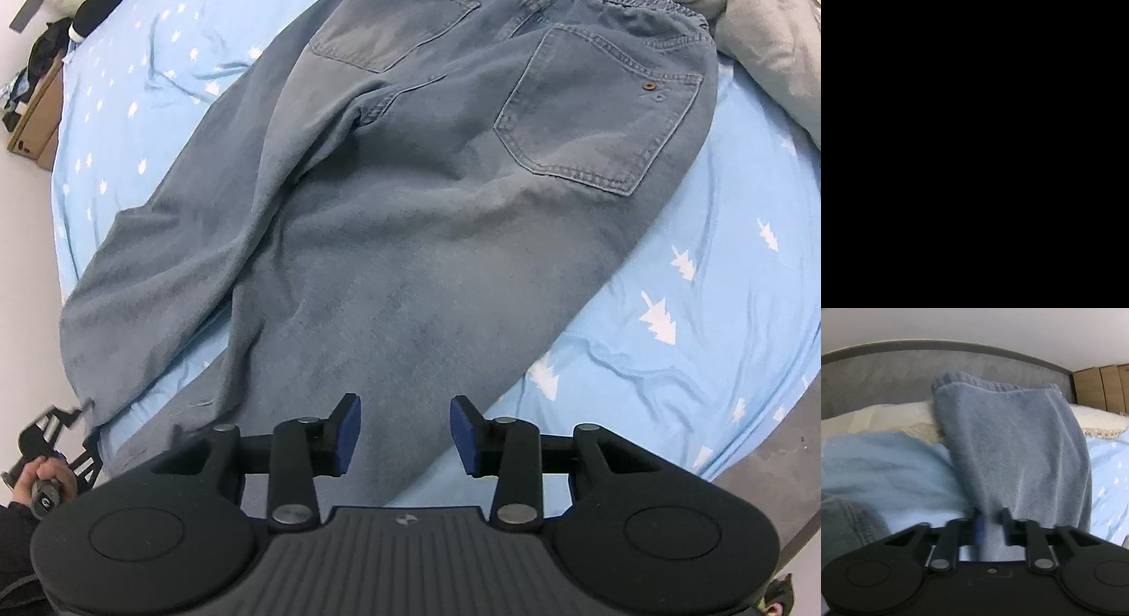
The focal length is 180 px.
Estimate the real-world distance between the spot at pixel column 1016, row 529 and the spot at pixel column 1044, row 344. Approximately 92.2 centimetres.
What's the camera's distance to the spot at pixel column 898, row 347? Approximately 56.0 centimetres.
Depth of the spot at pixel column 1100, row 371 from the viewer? Approximately 87.1 centimetres.
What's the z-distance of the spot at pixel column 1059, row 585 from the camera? Approximately 4.3 centimetres.
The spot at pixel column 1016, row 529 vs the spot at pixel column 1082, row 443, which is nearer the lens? The spot at pixel column 1016, row 529.
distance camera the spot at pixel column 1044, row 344 Approximately 69.5 centimetres.
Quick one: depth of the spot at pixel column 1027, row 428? Approximately 18.6 centimetres.
